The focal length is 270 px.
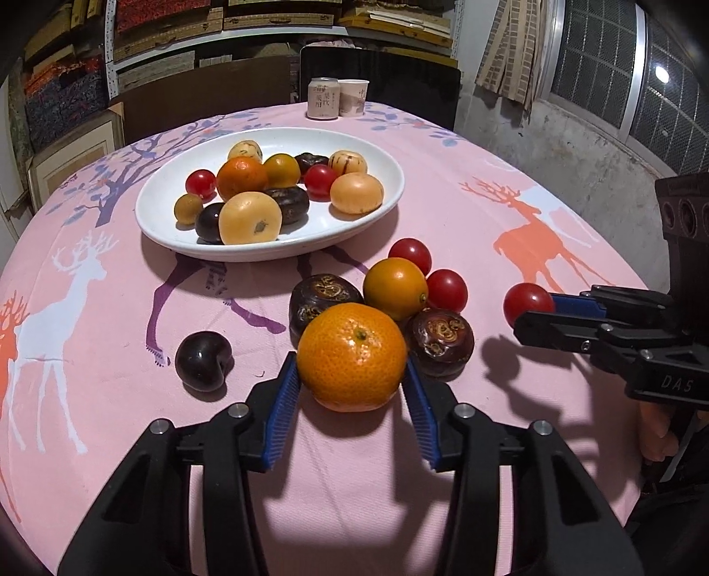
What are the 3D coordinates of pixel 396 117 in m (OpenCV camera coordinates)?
(0.103, -0.388, 0.511)

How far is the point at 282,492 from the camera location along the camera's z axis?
97 millimetres

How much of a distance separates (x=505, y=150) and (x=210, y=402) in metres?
1.745

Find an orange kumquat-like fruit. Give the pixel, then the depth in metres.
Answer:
[395,288], 0.142 metres

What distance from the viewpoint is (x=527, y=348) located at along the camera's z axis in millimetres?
158

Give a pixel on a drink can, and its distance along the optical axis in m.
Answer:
(324,99), 0.434 m

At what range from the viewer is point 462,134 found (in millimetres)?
1476

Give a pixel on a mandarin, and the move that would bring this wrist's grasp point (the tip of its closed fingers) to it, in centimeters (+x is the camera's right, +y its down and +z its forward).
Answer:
(352,355), offset (0.1, -1.2, -3.4)

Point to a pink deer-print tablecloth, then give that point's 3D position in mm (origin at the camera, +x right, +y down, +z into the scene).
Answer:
[510,213], at (194, -96, 281)

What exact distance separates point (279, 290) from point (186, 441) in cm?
12.1

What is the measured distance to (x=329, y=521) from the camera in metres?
0.089

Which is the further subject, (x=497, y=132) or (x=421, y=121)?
(x=497, y=132)

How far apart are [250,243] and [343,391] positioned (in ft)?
0.366

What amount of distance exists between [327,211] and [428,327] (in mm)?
138

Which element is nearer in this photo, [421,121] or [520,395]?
[520,395]

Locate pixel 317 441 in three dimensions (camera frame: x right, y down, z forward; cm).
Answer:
(-1.5, 7.1, 11.5)

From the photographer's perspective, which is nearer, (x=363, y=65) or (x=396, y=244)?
(x=396, y=244)

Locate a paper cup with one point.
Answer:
(353, 98)

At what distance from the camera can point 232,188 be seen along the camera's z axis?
19.3 cm

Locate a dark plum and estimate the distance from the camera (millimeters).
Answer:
[204, 361], 114 millimeters

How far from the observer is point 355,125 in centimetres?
45.2

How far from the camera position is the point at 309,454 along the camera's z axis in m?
0.111

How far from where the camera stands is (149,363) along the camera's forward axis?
0.128 meters
